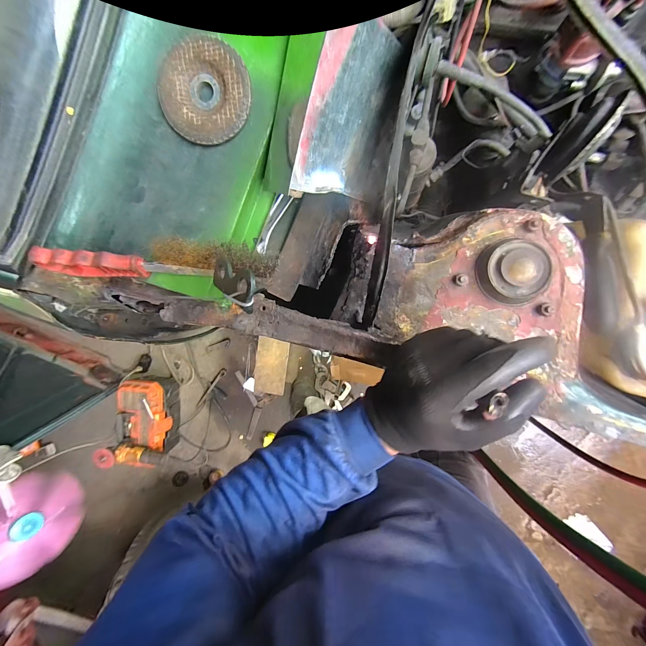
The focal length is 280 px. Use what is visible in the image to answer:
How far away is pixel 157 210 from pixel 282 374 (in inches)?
34.39

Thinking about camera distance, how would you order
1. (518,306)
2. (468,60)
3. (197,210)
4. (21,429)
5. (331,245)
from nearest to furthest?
(197,210) → (518,306) → (331,245) → (468,60) → (21,429)

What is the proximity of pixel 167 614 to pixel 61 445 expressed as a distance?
6.505 feet

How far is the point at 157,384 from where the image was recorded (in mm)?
1258

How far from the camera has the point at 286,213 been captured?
412 mm

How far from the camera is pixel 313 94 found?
27.2 centimetres

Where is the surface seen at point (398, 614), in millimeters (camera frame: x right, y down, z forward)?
(51, 198, 189)

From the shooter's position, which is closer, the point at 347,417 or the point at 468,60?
the point at 347,417

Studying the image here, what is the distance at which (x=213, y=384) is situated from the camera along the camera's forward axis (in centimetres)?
137.1

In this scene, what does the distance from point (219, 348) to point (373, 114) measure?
4.083 ft

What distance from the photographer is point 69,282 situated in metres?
0.322

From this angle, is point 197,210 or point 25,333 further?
point 25,333

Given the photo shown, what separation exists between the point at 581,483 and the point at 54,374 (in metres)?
2.481

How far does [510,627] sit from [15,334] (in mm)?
2089

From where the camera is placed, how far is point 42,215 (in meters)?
0.271

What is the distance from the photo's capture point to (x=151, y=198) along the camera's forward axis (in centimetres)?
27.9

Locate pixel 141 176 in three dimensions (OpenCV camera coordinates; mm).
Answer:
(-179, -145, 276)

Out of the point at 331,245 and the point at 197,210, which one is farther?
the point at 331,245

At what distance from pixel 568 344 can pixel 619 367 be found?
0.217 feet

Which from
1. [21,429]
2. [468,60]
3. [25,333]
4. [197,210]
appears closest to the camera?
[197,210]

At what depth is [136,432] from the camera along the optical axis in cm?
124.5

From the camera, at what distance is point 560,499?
1.298 m

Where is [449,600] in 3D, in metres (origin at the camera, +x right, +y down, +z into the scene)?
(0.096, 0.209, 0.211)
